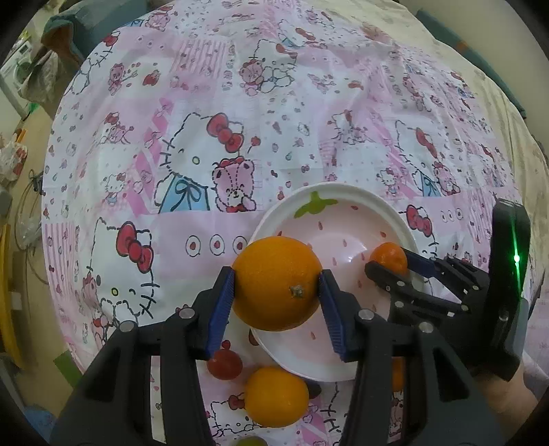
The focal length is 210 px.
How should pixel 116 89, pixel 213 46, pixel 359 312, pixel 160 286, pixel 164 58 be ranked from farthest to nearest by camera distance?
pixel 213 46, pixel 164 58, pixel 116 89, pixel 160 286, pixel 359 312

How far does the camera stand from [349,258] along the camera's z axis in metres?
0.216

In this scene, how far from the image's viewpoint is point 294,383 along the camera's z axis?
0.137m

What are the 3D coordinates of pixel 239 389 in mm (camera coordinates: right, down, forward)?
(-35, 163, 153)

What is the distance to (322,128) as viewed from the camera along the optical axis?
0.244 meters

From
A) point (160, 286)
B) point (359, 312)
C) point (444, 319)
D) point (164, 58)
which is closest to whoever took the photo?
point (359, 312)

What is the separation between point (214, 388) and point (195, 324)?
142 millimetres

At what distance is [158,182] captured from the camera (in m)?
0.187

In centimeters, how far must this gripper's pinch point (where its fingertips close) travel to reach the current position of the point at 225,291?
4.2

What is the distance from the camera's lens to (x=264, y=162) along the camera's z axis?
0.218 meters

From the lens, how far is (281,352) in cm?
15.5

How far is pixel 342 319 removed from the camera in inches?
3.00

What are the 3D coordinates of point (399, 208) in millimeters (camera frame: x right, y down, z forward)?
(157, -15, 234)

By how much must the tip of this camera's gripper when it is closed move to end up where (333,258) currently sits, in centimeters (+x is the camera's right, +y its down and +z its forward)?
(6.0, 0.5, 8.3)

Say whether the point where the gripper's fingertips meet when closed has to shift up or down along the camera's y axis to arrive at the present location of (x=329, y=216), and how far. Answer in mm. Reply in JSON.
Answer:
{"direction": "up", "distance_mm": 38}

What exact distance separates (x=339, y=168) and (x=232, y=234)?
144 mm

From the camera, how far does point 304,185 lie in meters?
0.221

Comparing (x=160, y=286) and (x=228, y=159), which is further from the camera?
(x=228, y=159)

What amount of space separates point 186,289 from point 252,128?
0.186 meters

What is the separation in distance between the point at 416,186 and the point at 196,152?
0.935 ft

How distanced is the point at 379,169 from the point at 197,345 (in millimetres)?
271

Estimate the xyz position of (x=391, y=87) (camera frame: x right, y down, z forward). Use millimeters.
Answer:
(224, -258, 305)

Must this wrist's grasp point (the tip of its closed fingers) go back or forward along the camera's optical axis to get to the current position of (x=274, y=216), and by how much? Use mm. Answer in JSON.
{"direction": "forward", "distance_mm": 66}

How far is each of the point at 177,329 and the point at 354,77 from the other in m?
0.411

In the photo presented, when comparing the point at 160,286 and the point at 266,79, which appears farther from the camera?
the point at 266,79

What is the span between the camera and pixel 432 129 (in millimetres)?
286

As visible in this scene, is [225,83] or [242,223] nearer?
[242,223]
